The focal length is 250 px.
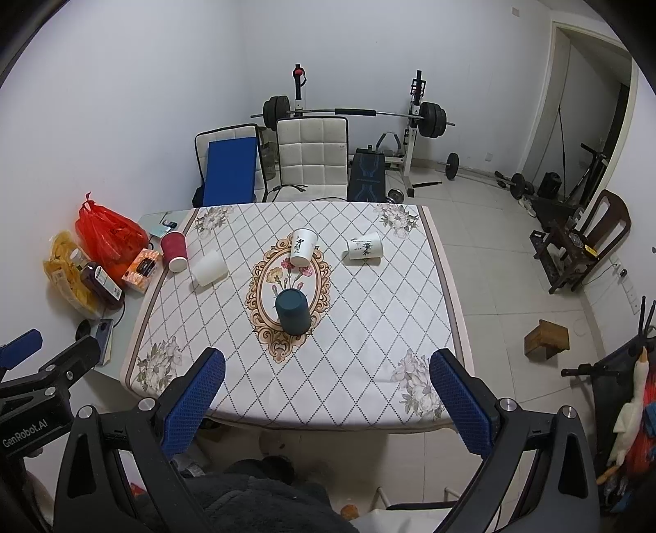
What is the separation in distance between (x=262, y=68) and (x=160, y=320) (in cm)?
225.5

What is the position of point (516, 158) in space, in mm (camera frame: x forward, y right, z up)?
(2090, 2238, 1411)

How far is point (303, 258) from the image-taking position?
2.101ft

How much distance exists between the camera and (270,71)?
165.6cm

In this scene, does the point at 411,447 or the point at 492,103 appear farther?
the point at 492,103

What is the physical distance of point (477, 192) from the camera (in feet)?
7.189

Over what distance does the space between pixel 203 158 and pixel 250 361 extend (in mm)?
1303

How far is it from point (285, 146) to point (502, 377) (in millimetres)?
1802

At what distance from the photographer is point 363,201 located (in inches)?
70.47

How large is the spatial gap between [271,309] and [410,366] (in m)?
0.350

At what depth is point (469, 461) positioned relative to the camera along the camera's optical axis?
829 mm

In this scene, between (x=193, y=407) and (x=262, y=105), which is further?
(x=262, y=105)

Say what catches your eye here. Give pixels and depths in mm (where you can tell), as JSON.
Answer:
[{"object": "wooden block", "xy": [547, 338]}, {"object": "plain white cup", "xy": [210, 267], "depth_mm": 631}, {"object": "red cup", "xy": [174, 251], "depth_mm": 650}, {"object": "dark teal cup", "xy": [292, 310], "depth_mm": 485}]

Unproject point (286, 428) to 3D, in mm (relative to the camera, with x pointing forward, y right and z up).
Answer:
(462, -84, -316)

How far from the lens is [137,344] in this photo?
535mm

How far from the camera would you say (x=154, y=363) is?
507mm

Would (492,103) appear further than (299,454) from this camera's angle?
Yes

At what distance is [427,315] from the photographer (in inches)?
22.78
